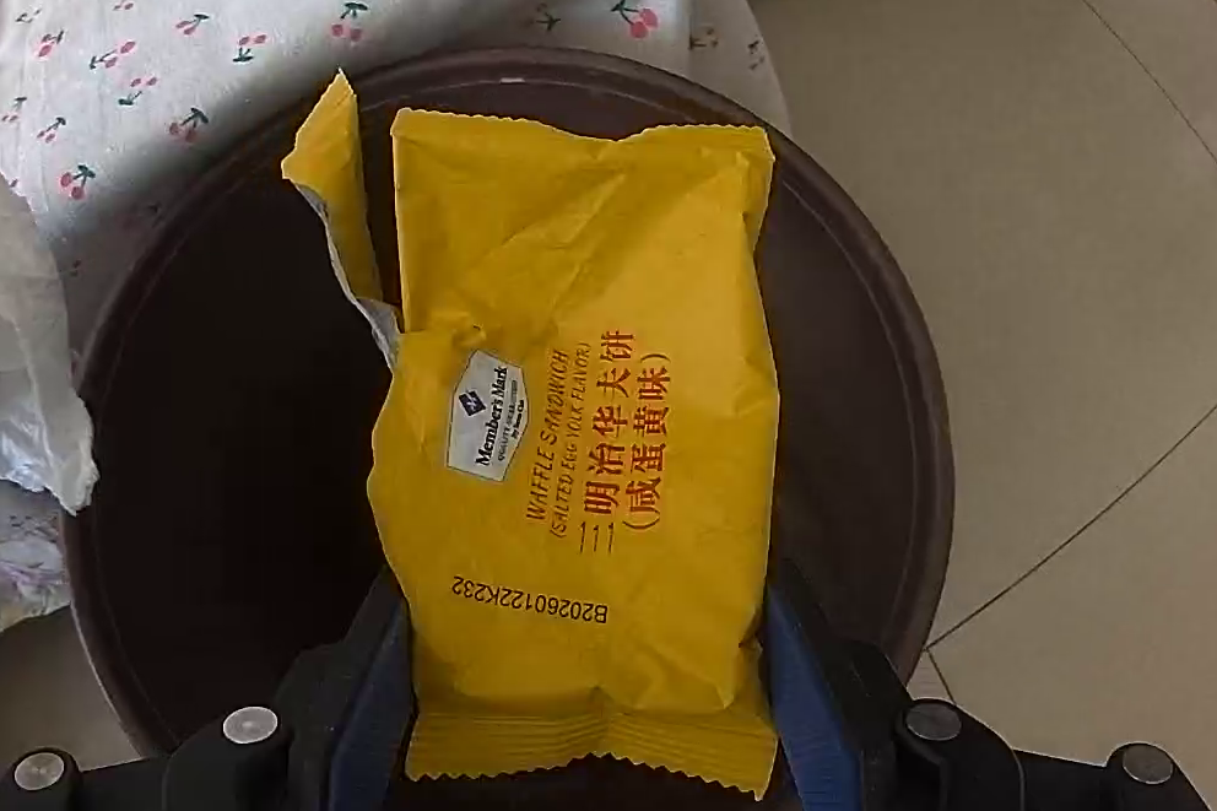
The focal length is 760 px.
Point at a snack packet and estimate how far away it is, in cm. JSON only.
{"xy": [575, 430], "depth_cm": 13.0}
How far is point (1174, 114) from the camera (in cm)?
58.8
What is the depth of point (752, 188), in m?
0.138
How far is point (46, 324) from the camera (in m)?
0.123
